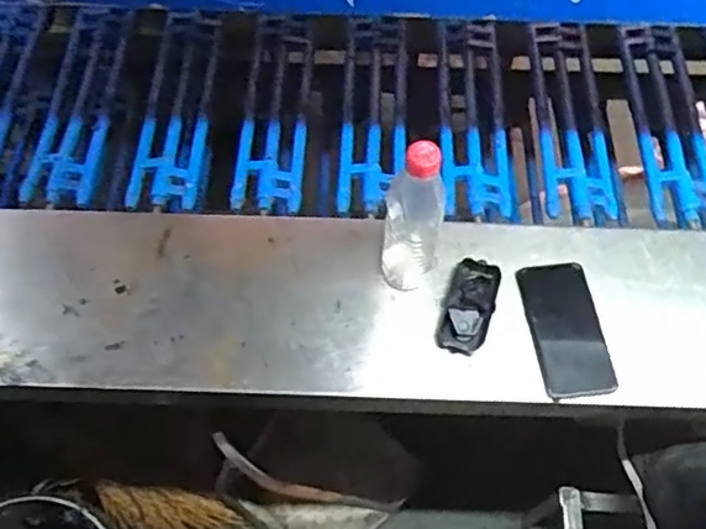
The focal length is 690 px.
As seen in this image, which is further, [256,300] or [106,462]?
[106,462]

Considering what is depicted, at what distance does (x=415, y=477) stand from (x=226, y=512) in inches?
14.52

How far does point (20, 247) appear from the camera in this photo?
0.838m

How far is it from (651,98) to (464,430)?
0.686 m

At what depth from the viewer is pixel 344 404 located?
0.765m

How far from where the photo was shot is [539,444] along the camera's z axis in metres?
1.327

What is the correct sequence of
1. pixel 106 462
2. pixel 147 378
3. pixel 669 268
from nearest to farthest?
1. pixel 147 378
2. pixel 669 268
3. pixel 106 462

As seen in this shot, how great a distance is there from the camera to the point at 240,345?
2.576 feet

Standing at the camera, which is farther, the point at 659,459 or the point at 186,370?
the point at 659,459

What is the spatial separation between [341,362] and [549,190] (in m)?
0.376

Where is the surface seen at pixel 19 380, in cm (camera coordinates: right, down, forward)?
(-36.5, 12.6, 75.6)

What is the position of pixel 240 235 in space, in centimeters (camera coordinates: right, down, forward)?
(-13.8, -3.5, 84.3)

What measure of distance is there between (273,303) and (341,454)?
64.3 cm

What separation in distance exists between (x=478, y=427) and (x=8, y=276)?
0.873m

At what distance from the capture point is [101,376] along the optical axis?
0.760 meters

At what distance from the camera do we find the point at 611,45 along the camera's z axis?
107.9 centimetres

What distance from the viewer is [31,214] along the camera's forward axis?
855 millimetres

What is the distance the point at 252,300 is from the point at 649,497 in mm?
547

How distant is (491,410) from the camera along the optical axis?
769mm

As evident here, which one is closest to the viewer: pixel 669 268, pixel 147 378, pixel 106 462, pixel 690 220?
pixel 147 378

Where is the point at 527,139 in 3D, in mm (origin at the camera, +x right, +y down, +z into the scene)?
(304, -218, 1205)

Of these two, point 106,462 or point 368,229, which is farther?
point 106,462

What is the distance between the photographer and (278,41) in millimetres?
1072
